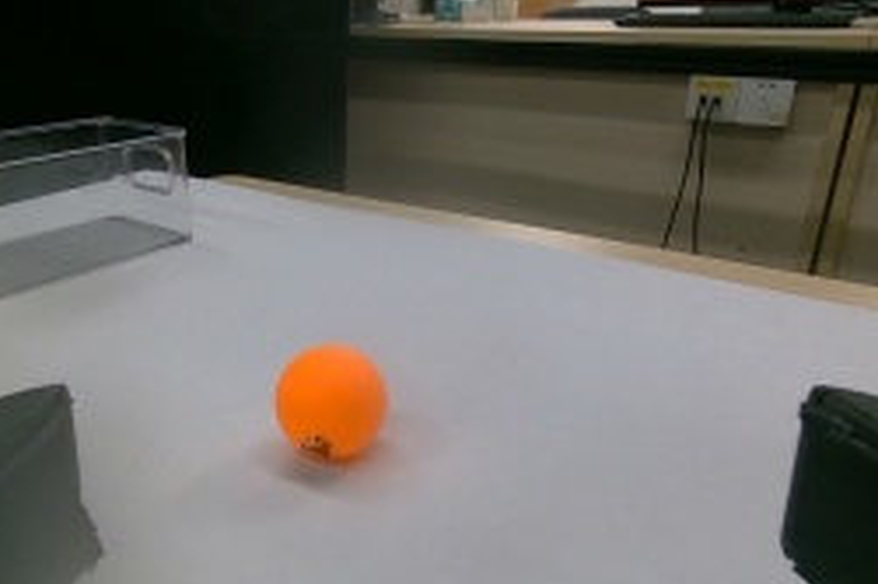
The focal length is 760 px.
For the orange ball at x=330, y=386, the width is 0.04m.
